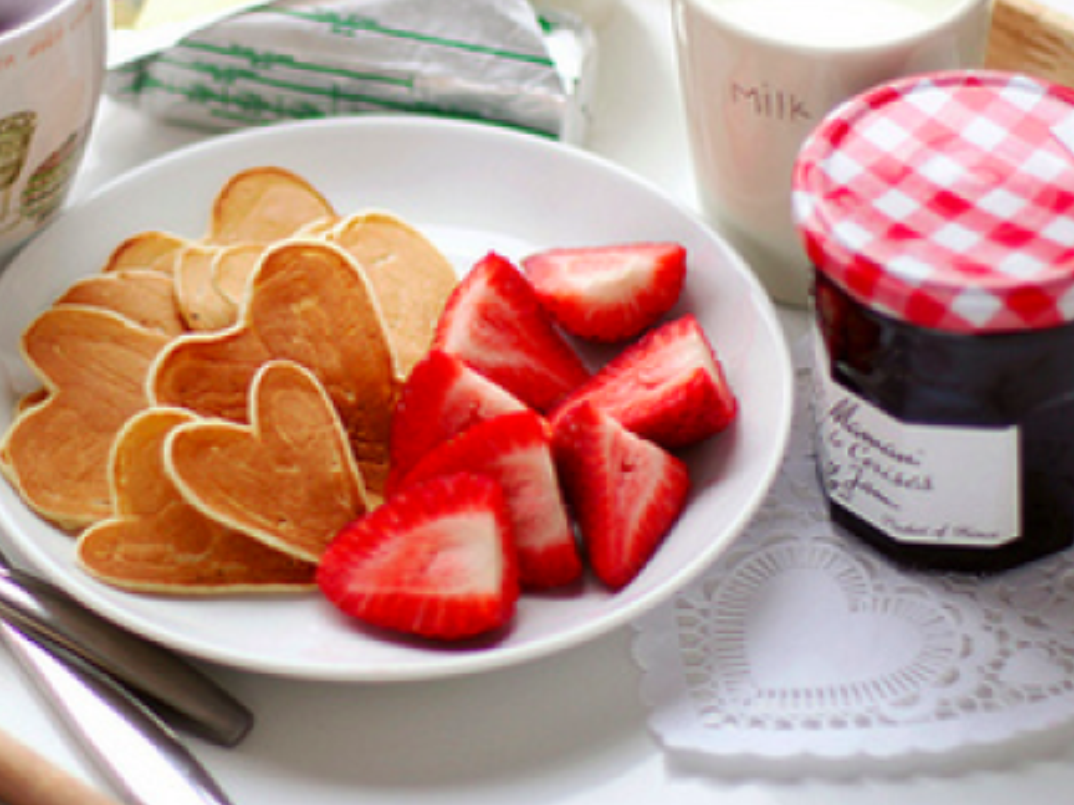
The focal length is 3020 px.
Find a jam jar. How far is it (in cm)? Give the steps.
Position in the image: (970, 309)
Edge pixels: (955, 567), (985, 70)
Size in pixels = sqrt((985 - 955)^2 + (567 - 70)^2) = 498 px
True size: about 10.9 cm
Depth = focal length * true size / size in pixels = 3020 * 10.9 / 498 = 66.1 cm
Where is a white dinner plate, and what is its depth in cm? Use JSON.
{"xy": [466, 222], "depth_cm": 79.6}
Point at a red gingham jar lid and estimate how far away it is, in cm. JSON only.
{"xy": [978, 202], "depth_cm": 65.7}
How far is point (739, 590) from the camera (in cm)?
70.0
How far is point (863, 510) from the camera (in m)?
0.69
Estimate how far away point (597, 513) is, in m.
0.69
